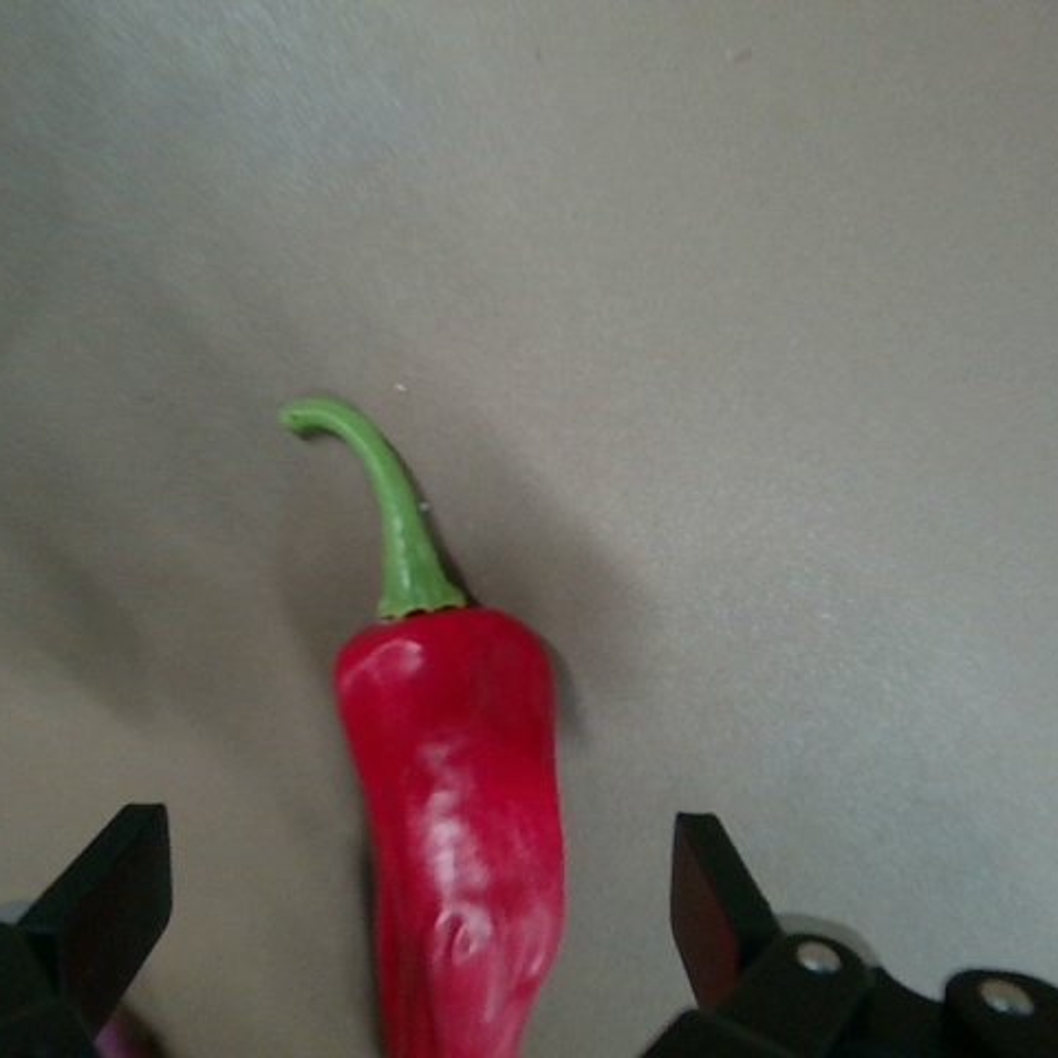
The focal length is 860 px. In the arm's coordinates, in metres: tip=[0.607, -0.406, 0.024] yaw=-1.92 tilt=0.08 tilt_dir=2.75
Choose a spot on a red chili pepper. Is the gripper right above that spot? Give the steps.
Red chili pepper: pixel (450, 838)
Where the gripper would land: (422, 861)
Offset right in the picture ~ 0.006 m
Offset up in the picture ~ 0.007 m
Picture right, in the arm's axes = (cos(yaw), sin(yaw)) = (cos(-1.92), sin(-1.92)) = (-0.342, -0.940)
Picture up, in the arm's axes = (-sin(yaw), cos(yaw)) = (0.940, -0.342)
Move = offset right * picture right + offset up * picture up = 0.006 * (-0.342, -0.940) + 0.007 * (0.940, -0.342) = (0.005, -0.008) m
Target = tip + move = (0.607, -0.406) + (0.005, -0.008) = (0.612, -0.414) m
Length of the move = sqrt(0.005**2 + (-0.008)**2) = 0.009 m
Lined up (within 0.02 m)? 0.009 < 0.02, so yes
